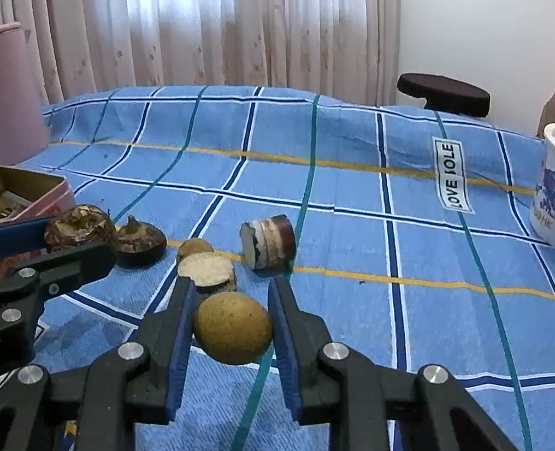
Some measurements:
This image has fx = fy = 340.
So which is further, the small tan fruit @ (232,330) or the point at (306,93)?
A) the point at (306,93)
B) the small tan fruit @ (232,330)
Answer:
A)
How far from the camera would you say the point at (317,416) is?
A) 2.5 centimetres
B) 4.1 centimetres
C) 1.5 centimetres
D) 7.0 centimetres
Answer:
D)
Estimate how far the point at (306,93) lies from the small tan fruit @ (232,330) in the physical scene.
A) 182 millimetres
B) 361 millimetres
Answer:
B)
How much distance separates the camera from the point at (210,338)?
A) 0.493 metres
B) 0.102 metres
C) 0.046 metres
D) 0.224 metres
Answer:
B)
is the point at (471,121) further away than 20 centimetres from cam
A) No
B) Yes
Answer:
B)
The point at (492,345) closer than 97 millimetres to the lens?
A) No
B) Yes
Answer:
A)
